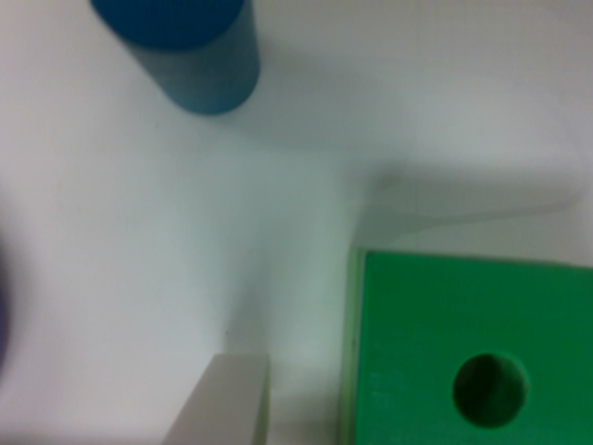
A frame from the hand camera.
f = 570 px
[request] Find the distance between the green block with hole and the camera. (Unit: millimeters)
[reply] 130
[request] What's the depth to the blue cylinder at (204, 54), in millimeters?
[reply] 106
